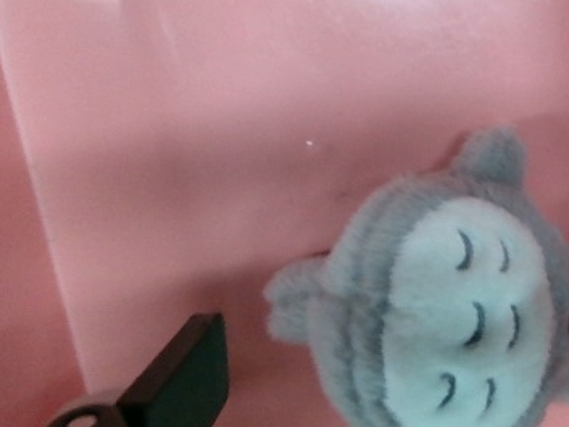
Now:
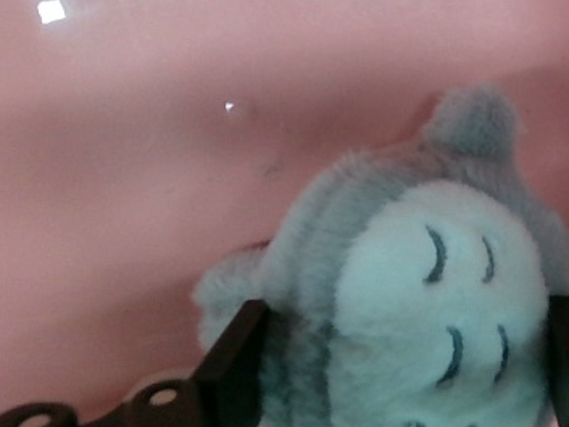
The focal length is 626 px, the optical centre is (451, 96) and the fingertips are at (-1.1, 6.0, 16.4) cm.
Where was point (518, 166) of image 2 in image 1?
[528, 191]
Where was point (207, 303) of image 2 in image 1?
[276, 299]
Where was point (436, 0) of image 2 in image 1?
[468, 55]
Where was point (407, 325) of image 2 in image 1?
[444, 299]
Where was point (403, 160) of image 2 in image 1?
[440, 182]
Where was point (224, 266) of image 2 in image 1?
[292, 269]
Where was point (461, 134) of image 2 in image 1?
[484, 164]
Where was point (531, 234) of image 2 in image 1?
[536, 240]
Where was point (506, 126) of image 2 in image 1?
[519, 160]
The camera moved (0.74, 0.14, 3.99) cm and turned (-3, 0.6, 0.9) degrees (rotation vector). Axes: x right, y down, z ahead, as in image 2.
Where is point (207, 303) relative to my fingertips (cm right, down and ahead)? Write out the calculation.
In image 1: (276, 299)
Lens distortion: small
Corrected for the turn = (276, 299) rotated by (3, -0.6, -0.9) degrees = (275, 267)
Shift in x = 275 - 207 = 68 px
Pixels from centre = 275 - 451 = -176 px
Depth = (focal length * move right - pixels from centre * move ahead) / shift = (626 * 0.74 - (-176) * 3.99) / 68 = (463.24 - (-702.24)) / 68 = 1165.48 / 68 = 17.1 cm
Right of the camera = (x - centre x) * depth / focal length = (207 - 451) * 17.1 / 626 = -6.7 cm
Down from the camera = (y - centre y) * depth / focal length = (303 - 96) * 17.1 / 626 = 5.7 cm
Offset = (right, down, depth) - fingertips = (-6.7, 5.7, 17.1) - (-1.1, 6.0, 16.4) = (-5.6, -0.3, 0.7) cm
Between the fingers? no
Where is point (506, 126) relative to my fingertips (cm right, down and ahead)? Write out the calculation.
In image 1: (519, 160)
Lens distortion: small, but the shift is too small to rely on once the turn is undone
Depth ~ 16.4 cm
Right of the camera = (x - centre x) * depth / focal length = (506 - 451) * 16.4 / 626 = 1.4 cm
Down from the camera = (y - centre y) * depth / focal length = (126 - 96) * 16.4 / 626 = 0.8 cm
Offset = (right, down, depth) - fingertips = (1.4, 0.8, 16.4) - (-1.1, 6.0, 16.4) = (2.5, -5.2, 0.0) cm
Between the fingers? no
